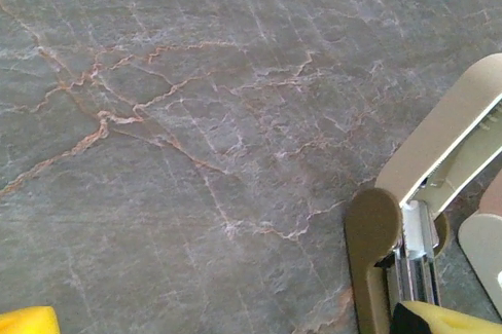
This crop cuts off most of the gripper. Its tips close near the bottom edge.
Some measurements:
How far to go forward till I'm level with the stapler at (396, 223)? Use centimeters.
4.8 cm.

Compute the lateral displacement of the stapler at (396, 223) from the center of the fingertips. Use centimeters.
Right: 5.8 cm.

